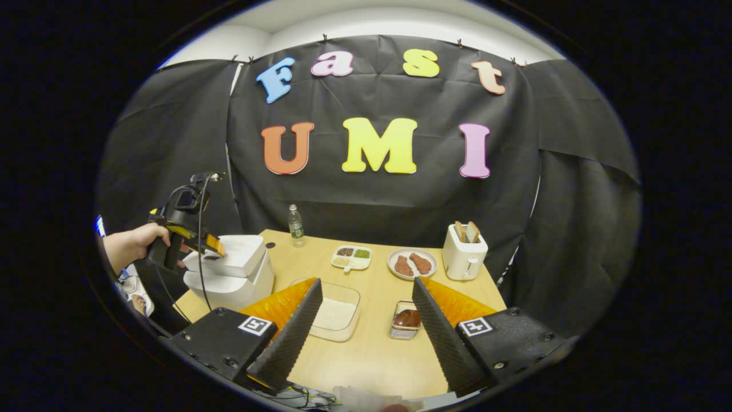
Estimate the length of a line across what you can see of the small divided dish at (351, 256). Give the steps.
Actual size ~ 16.2 cm
Opposite edges: (332, 257), (370, 261)
Size in the image = sqrt((370 - 332)**2 + (261 - 257)**2) = 38 px
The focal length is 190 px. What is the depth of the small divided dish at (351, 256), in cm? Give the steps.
Distance = focal length * actual size / size in the image = 190 * 16.2 / 38 = 81.0 cm
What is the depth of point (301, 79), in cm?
72.4
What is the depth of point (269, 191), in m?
0.873
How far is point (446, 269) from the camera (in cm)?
62.2
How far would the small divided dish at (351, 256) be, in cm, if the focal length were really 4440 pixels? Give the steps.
Distance = focal length * actual size / size in the image = 4440 * 16.2 / 38 = 1892.8 cm
